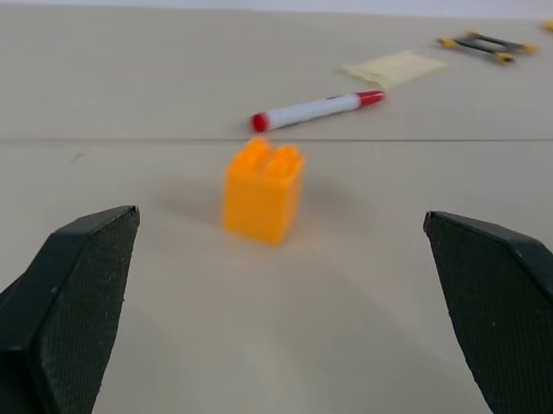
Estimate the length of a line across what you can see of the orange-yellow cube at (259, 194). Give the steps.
Real size ≈ 4.8 cm
Edges: (250, 238), (271, 144)
Size in pixels = √((271 − 250)² + (238 − 144)²) = 96 px
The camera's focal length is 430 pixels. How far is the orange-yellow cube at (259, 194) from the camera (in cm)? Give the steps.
Depth = focal length × real size / size in pixels = 430 × 4.8 / 96 = 21.5 cm
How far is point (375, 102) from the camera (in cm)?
35.8
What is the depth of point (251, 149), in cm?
21.2
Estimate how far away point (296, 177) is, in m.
0.206
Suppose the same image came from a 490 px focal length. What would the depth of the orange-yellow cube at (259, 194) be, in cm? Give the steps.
Depth = focal length × real size / size in pixels = 490 × 4.8 / 96 = 24.5 cm
